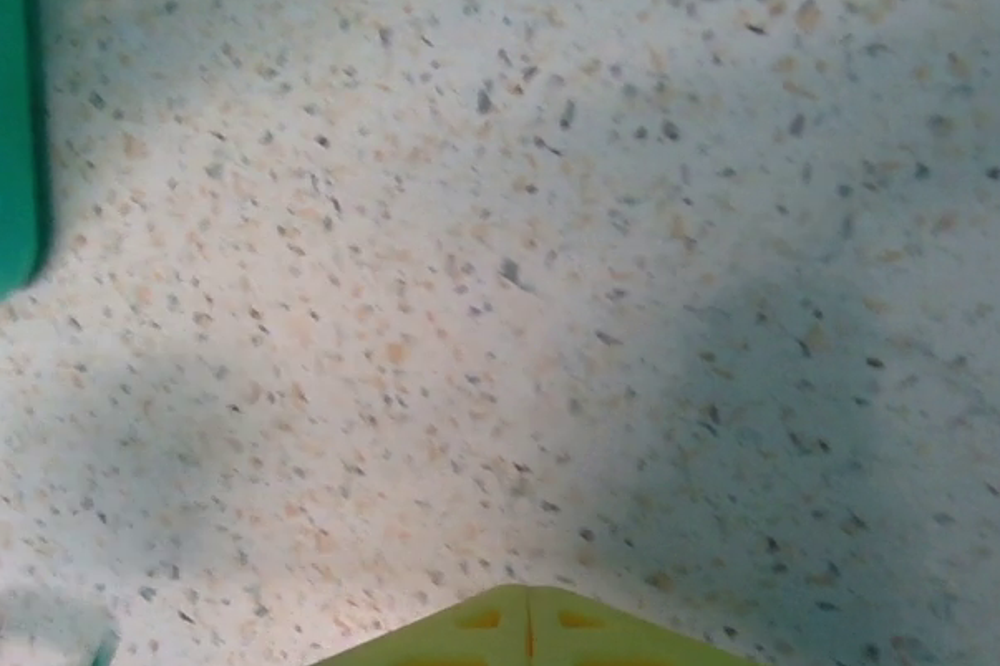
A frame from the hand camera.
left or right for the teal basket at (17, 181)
It's left for the teal basket at (17, 181).
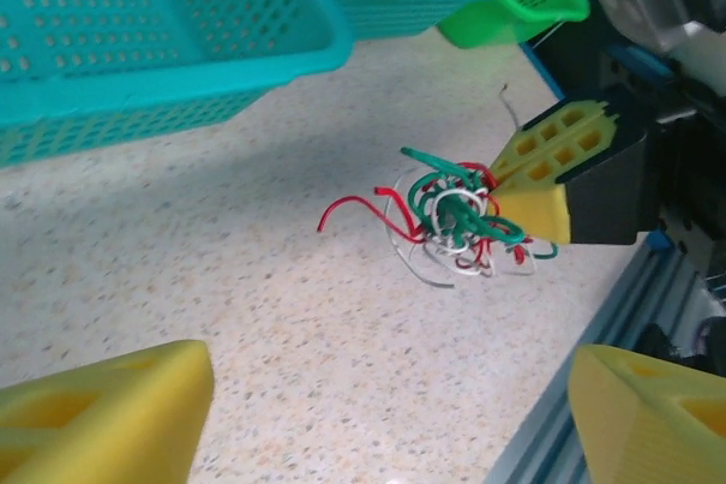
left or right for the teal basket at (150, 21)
It's left for the teal basket at (150, 21).
